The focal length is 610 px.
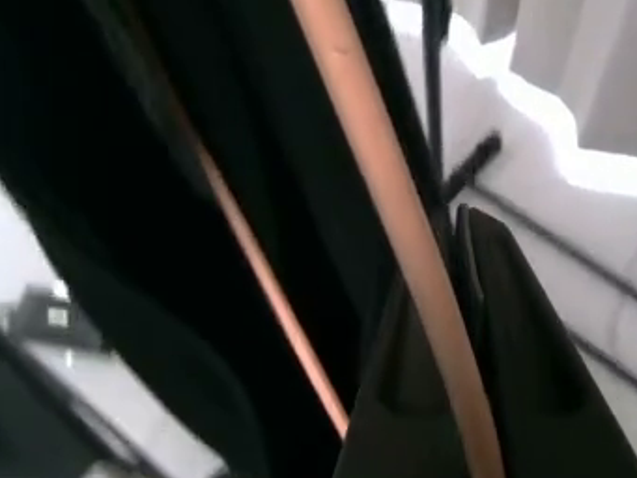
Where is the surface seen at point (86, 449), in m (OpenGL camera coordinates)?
(-0.145, -0.133, -0.402)

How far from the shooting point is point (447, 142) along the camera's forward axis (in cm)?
129.5

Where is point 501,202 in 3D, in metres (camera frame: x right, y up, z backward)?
(0.377, 0.076, -1.209)

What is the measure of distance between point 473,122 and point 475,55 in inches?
6.99

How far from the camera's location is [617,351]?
104.3cm

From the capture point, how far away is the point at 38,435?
41.3 cm

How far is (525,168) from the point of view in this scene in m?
1.229

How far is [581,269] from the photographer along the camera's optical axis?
1.119m

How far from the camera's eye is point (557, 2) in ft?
3.782

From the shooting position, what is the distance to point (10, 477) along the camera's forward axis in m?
0.407

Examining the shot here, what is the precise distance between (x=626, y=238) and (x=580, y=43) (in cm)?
41.0

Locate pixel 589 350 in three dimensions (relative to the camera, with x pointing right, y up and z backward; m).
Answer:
(0.495, -0.204, -1.048)

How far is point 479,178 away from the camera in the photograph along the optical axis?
4.082ft

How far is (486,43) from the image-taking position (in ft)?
4.463

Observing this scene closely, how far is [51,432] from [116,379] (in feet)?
2.844
